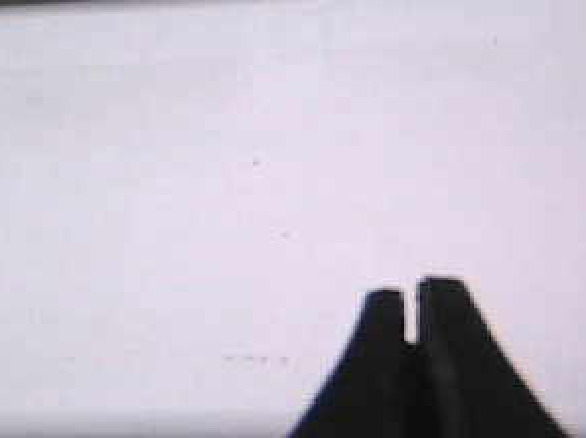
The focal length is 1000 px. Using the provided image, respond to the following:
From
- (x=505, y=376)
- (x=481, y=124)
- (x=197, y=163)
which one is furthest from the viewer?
(x=197, y=163)

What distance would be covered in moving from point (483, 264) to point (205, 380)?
3.71 inches

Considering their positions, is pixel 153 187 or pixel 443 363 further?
pixel 153 187

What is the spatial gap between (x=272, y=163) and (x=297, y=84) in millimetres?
28

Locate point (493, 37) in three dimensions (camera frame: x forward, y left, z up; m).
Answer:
(0.317, -0.065, 0.059)

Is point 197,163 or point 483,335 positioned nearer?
point 483,335

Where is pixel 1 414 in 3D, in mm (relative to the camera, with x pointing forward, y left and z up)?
(343, 91, -61)

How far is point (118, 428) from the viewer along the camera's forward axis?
33.2 centimetres

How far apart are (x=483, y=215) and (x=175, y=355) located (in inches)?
4.21

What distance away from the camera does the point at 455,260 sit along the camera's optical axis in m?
0.313

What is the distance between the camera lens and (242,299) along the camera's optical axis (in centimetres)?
32.8

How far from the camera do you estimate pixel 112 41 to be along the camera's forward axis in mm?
350

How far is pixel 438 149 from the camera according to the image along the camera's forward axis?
31.8 cm

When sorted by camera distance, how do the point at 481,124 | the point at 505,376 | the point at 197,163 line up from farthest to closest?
1. the point at 197,163
2. the point at 481,124
3. the point at 505,376

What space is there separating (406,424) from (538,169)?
23.1 centimetres

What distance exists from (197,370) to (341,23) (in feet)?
0.396

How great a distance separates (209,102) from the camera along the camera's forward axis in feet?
1.113

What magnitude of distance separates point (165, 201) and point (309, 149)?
51 mm

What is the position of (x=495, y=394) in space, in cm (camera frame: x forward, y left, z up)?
(8.8, -1.8, -1.5)

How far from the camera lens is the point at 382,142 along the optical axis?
0.323 metres

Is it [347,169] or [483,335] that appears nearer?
[483,335]

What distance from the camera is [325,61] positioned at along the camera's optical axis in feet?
1.087

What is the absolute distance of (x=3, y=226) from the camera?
0.351 m
